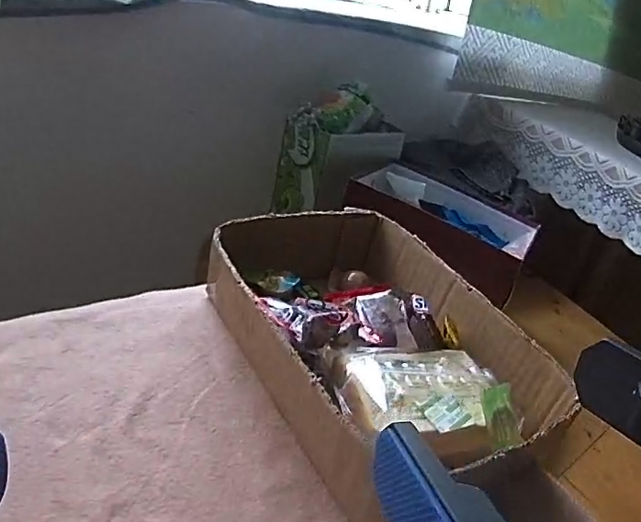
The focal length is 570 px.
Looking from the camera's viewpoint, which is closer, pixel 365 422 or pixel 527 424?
pixel 365 422

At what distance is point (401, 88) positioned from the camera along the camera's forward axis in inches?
44.18

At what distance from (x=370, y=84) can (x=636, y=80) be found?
4.559 feet

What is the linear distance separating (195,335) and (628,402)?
327mm

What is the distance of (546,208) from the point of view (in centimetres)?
119.1

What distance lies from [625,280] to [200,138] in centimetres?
112.7

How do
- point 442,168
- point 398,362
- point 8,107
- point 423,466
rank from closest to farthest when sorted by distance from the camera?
point 423,466 < point 398,362 < point 8,107 < point 442,168

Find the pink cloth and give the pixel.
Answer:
(18, 448)

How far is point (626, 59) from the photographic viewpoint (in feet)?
5.55

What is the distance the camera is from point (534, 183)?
1.19m

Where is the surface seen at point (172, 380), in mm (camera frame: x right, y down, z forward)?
(-96, 78, 356)

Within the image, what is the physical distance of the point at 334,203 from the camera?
995 mm

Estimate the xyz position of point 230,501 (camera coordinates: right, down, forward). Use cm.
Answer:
(-4.5, 13.1, 28.7)

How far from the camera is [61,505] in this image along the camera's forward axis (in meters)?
0.25

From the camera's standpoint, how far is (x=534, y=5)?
1216 mm

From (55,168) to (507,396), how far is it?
67.9cm

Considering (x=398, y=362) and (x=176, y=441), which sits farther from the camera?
(x=398, y=362)

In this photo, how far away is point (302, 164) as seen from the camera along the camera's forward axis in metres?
0.97
